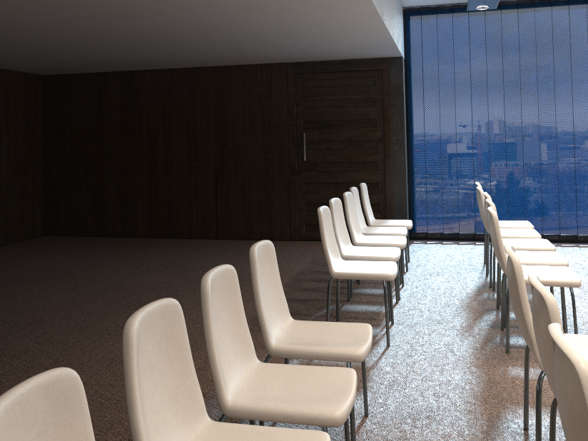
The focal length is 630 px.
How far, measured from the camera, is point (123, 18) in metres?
5.14

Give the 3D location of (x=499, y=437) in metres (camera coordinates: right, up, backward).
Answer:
(0.95, -0.98, -3.11)

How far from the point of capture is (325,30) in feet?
19.5

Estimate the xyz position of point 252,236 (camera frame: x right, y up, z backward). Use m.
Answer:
(-0.58, -0.21, -8.85)

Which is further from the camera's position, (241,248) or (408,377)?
(241,248)

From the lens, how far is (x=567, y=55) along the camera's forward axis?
25.6 feet

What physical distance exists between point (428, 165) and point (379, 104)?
104 centimetres

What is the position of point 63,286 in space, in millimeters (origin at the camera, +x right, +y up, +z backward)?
(-2257, -635, -6288)

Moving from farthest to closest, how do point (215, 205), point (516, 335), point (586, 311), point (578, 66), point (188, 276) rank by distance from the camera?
point (215, 205) → point (578, 66) → point (188, 276) → point (586, 311) → point (516, 335)

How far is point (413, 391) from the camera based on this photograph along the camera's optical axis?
12.0ft

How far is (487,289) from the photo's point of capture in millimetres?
5884

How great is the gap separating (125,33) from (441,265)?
13.5ft

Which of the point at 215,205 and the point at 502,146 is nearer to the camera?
the point at 502,146

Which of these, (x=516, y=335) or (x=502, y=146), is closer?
(x=516, y=335)

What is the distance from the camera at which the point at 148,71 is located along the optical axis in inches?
351

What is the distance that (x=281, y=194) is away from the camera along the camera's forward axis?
8671 millimetres

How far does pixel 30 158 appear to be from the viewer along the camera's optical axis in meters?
9.17

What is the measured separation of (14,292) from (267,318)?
3.90m

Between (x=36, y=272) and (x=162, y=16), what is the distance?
3404 millimetres

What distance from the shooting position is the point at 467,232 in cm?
839

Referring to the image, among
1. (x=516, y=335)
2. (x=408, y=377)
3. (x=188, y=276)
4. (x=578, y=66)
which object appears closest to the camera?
(x=408, y=377)

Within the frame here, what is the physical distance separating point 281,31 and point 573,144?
14.1ft

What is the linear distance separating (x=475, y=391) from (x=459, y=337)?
3.10 ft
